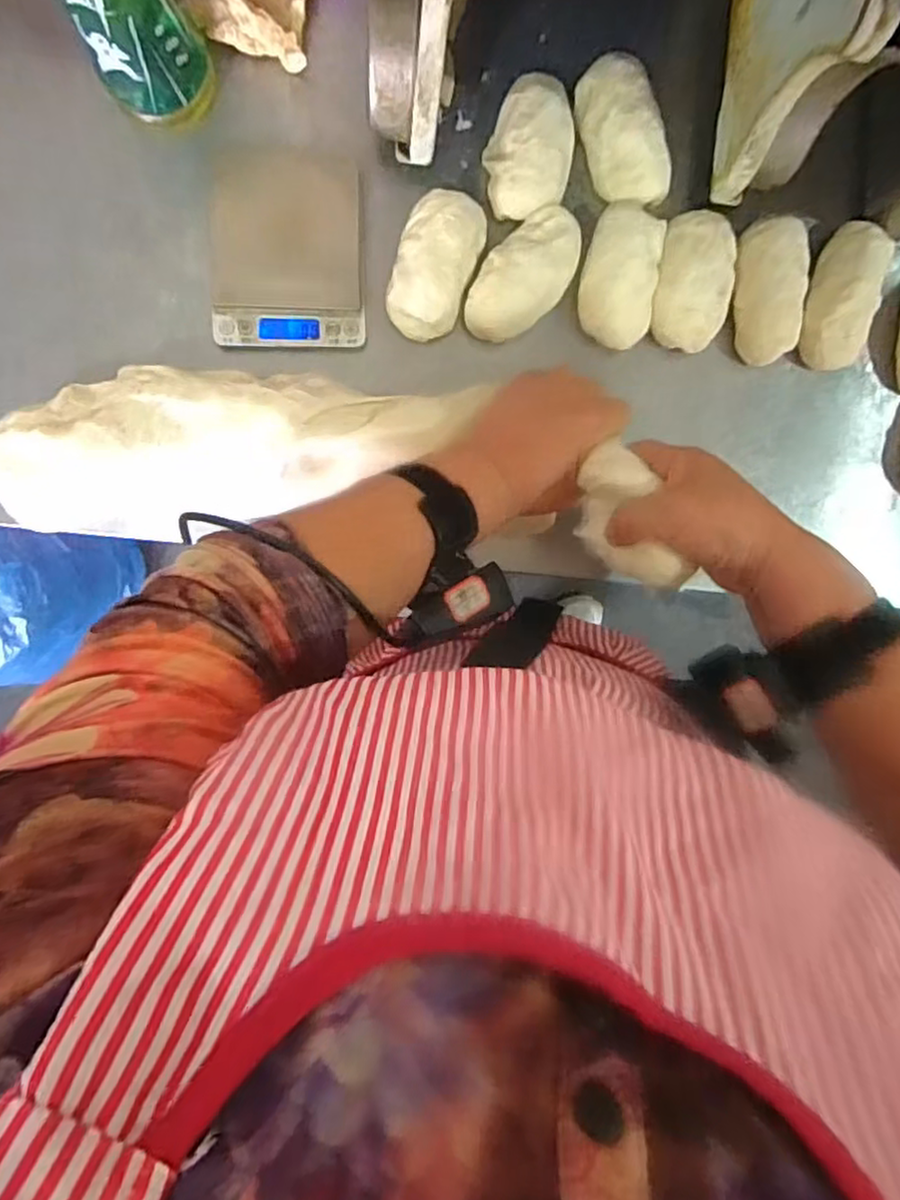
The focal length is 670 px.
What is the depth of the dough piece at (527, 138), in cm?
46.2
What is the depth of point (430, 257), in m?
0.456
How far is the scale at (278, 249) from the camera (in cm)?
46.8
